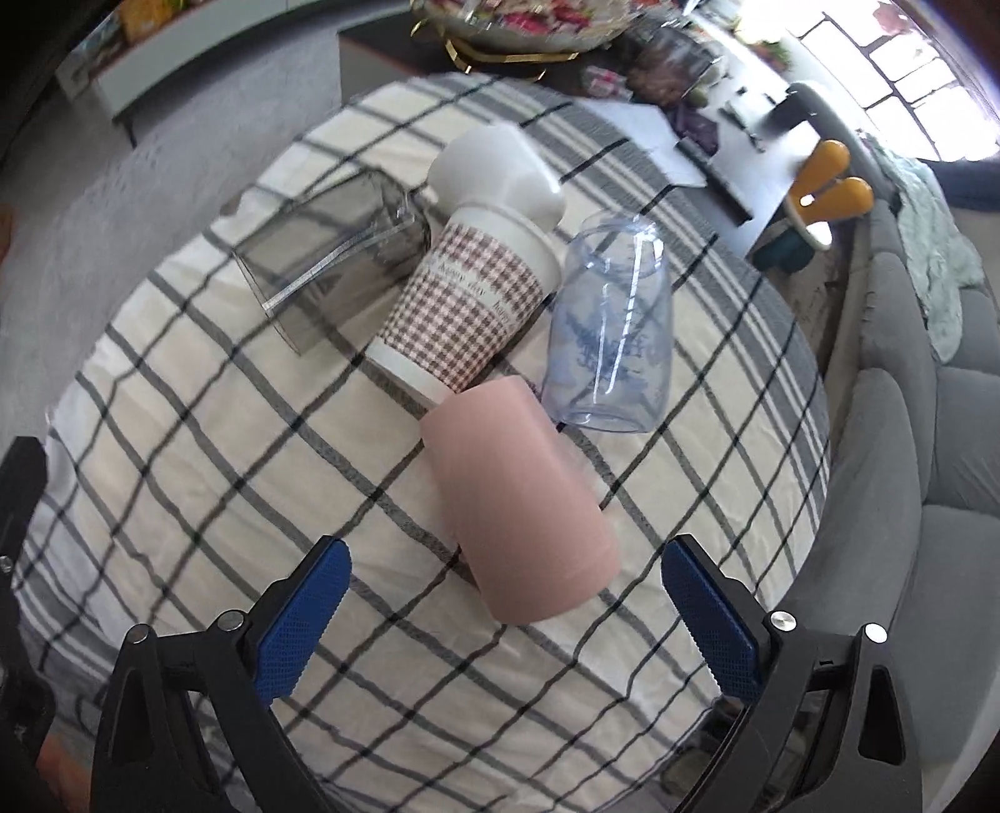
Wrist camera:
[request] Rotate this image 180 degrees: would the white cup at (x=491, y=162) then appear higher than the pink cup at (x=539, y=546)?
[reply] no
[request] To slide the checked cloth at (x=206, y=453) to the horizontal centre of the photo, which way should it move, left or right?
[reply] right
